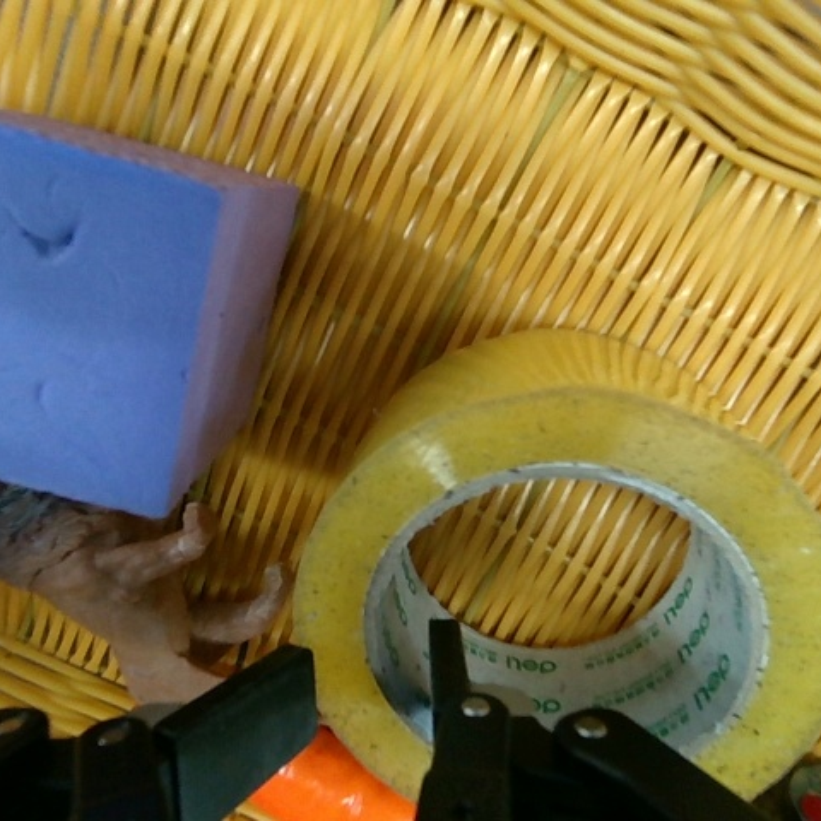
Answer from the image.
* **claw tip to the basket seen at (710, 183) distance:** 13.7 centimeters.
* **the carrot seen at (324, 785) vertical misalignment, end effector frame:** Down: 4.2 centimeters.
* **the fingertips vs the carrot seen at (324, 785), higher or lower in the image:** Higher.
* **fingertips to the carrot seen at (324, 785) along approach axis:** 0.9 centimeters.
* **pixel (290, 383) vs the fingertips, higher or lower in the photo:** Higher.
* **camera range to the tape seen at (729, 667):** 14.3 centimeters.
